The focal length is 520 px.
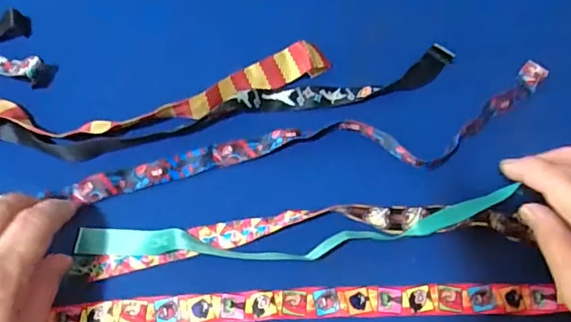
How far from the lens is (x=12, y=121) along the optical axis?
37.8 cm

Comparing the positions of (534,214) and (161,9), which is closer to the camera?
(534,214)

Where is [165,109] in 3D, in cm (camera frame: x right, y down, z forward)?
(-9.1, -4.0, 39.6)

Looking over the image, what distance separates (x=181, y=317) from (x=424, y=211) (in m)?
0.19

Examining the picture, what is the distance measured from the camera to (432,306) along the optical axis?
35.6cm

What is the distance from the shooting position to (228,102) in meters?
0.41

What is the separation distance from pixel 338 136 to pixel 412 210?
8.2cm

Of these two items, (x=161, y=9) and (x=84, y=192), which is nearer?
(x=84, y=192)

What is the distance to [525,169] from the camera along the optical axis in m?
0.35

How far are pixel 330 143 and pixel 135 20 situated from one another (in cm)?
22.5

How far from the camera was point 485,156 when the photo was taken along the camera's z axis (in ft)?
1.33

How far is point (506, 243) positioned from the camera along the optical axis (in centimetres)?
38.7

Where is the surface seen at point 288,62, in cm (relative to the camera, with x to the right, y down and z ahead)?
(0.3, -8.1, 42.2)

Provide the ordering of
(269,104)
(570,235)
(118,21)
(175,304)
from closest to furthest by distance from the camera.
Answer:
(570,235), (175,304), (269,104), (118,21)

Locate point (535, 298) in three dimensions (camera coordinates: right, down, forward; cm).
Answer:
(17.5, 9.6, 36.3)

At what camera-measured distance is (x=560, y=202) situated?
1.054 ft

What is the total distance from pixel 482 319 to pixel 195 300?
0.20 m

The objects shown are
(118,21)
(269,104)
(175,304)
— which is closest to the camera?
(175,304)

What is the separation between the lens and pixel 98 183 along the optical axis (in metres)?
0.38

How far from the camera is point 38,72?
40.6 cm

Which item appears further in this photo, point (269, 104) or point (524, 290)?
point (269, 104)

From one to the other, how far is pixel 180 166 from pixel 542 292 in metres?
0.28

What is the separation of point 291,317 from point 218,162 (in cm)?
12.7
